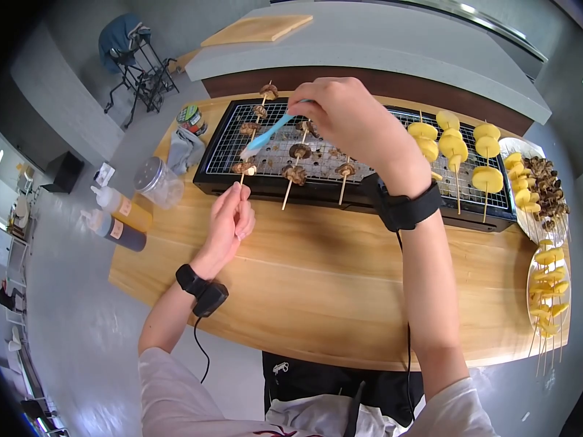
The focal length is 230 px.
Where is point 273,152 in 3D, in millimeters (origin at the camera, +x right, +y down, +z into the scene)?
(-38, -135, 449)

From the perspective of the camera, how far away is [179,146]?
0.517m

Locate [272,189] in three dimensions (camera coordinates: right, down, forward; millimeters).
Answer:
(-34, -50, 384)

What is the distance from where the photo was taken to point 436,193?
0.179m

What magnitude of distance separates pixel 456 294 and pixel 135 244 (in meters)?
0.634

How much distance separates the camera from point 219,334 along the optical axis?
0.339 m

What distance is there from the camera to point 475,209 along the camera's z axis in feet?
0.885

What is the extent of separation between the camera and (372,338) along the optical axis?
0.949ft

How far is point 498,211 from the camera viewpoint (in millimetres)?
252

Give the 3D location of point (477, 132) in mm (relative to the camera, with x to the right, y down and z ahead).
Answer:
(344, -171, 292)

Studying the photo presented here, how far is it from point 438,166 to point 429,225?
10.55 inches

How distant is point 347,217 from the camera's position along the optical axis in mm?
374

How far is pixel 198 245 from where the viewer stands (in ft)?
1.355

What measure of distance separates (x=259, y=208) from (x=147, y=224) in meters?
0.295

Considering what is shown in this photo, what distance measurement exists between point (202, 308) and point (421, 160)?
372 millimetres

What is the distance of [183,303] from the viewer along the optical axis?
0.324 m

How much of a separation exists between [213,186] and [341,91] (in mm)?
329
